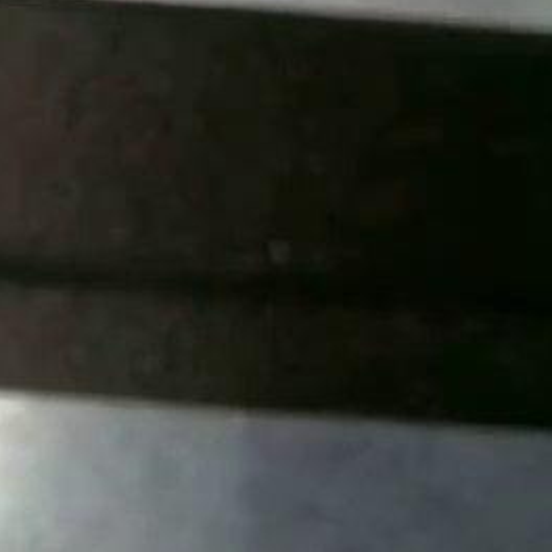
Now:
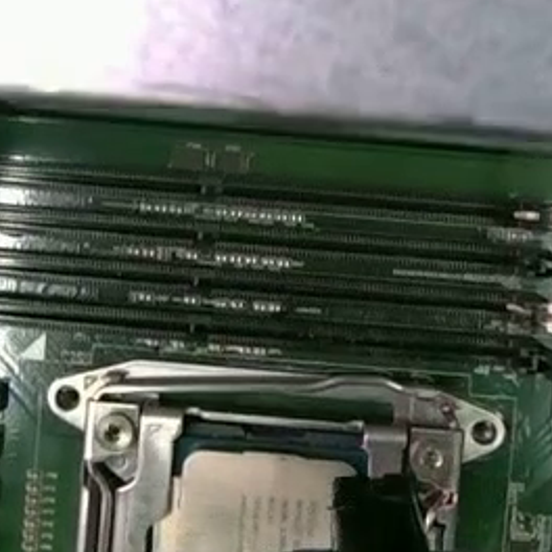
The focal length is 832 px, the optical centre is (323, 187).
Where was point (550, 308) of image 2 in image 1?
out of view
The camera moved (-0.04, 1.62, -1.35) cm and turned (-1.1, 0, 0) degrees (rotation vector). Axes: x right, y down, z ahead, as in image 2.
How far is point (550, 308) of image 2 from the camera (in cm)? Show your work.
Same point in image 1: out of view, so can't triangulate
Estimated depth ≈ 17.6 cm
